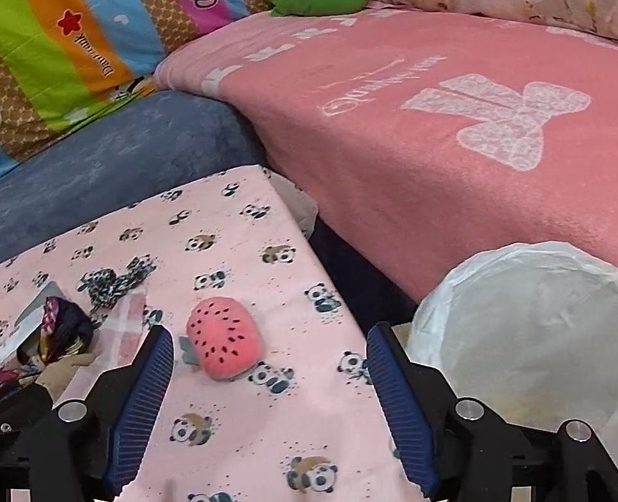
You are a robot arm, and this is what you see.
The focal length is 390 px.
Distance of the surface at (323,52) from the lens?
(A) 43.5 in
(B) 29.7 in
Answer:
(B) 29.7 in
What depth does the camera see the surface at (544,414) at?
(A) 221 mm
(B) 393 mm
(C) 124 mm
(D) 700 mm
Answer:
(B) 393 mm
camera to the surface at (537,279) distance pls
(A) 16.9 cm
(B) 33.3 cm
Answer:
(B) 33.3 cm
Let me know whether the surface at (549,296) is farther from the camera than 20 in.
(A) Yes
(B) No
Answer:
(B) No
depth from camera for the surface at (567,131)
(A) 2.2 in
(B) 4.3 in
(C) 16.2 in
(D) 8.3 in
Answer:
(C) 16.2 in
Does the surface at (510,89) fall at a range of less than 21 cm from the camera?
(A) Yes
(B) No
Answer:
(B) No
